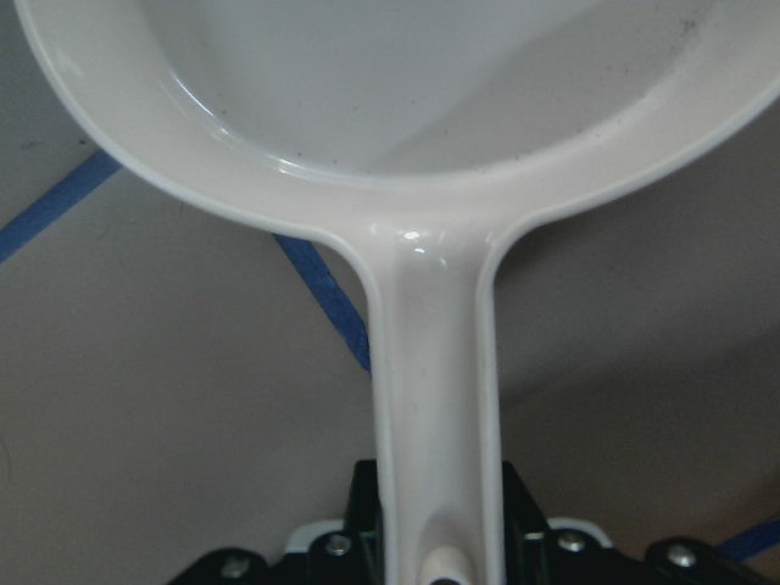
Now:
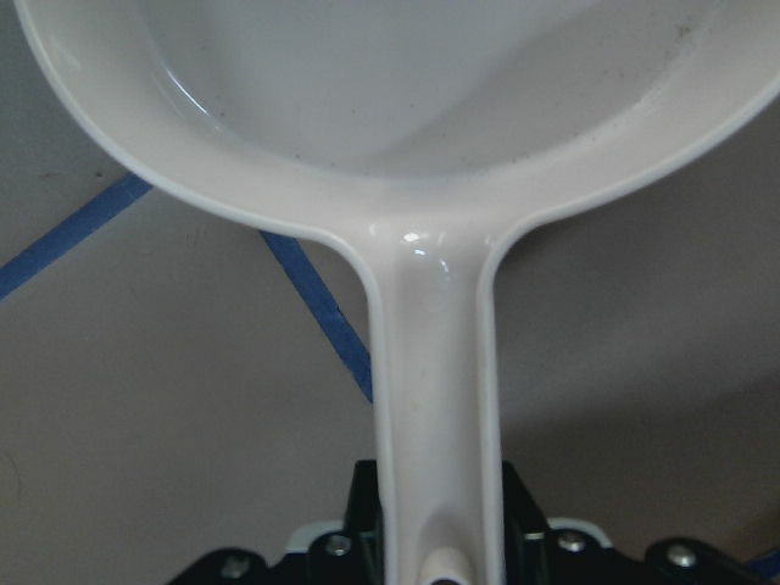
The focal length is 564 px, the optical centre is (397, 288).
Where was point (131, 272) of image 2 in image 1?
[117, 241]
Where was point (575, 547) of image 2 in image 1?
on the gripper
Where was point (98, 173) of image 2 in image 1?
[82, 141]
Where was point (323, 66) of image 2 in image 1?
[308, 17]
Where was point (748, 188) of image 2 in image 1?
[749, 132]
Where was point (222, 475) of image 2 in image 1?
[216, 449]
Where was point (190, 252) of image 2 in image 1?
[178, 219]
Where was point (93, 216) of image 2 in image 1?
[77, 185]
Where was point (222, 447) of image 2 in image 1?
[215, 420]
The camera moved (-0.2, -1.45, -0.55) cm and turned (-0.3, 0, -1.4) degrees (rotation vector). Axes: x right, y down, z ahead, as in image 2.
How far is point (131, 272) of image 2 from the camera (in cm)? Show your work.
Match in image 1: (117, 241)
Lens distortion: small
Corrected for the turn = (117, 241) rotated by (0.3, 0, 1.4) degrees = (118, 231)
Disparity in y = 231 - 272 = -41 px
Pixels from centre = 231 - 288 = -57 px
Depth = (focal length × move down - pixels from centre × move ahead) / disparity = (564 × (-1.45) - (-57) × (-0.55)) / (-41) = (-817.8 - 31.35) / (-41) = -849.15 / (-41) = 20.7 cm
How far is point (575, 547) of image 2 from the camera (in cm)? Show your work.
Match in image 1: it moves with the camera, so can't triangulate
Depth by eye ≈ 11.0 cm
